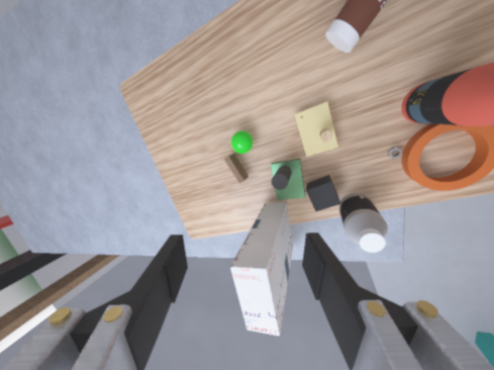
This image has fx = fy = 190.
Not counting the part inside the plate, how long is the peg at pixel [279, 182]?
~6 cm.
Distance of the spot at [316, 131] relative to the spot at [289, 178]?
~9 cm.
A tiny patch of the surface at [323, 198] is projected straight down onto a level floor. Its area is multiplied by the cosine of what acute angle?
~0°.
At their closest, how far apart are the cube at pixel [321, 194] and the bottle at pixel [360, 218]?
~1 cm.
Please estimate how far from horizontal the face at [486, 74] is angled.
~67°.
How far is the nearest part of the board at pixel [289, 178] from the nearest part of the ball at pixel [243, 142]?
~5 cm.
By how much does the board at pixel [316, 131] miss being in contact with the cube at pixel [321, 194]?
~5 cm.
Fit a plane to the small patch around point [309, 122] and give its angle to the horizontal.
~0°.
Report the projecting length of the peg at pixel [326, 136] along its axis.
~5 cm.
